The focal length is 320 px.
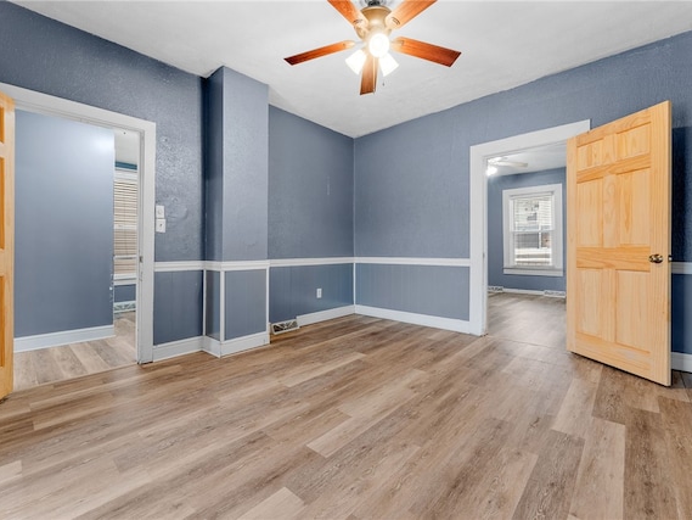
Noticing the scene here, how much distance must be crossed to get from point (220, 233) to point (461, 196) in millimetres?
2737

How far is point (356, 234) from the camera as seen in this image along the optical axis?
498 centimetres

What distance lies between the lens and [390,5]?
2192 mm

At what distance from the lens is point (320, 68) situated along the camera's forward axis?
3.05m

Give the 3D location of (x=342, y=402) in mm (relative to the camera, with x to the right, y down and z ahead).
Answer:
(-26, 936, 2125)

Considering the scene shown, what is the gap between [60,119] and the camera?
3.42 m

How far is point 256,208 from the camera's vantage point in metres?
3.32

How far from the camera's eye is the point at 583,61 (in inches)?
117

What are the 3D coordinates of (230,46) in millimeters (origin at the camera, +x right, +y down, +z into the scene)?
(-979, -1799, 2718)

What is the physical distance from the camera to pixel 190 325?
3.14 meters

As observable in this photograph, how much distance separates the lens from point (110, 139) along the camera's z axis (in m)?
3.80

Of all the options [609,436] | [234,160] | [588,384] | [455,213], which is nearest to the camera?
[609,436]

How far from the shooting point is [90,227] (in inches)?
146

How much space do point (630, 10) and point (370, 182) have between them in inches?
120

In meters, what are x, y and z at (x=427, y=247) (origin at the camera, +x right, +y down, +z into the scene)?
(1.05, -0.16, 4.20)

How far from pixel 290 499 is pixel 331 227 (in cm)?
369

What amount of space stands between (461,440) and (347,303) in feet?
10.7

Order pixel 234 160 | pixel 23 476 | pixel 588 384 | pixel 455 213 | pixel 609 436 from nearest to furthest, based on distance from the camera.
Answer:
pixel 23 476, pixel 609 436, pixel 588 384, pixel 234 160, pixel 455 213

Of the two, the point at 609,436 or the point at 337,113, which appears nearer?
the point at 609,436

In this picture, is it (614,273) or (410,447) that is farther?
(614,273)

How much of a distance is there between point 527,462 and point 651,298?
181cm

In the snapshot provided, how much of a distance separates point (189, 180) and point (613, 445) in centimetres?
366

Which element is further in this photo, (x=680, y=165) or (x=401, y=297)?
(x=401, y=297)
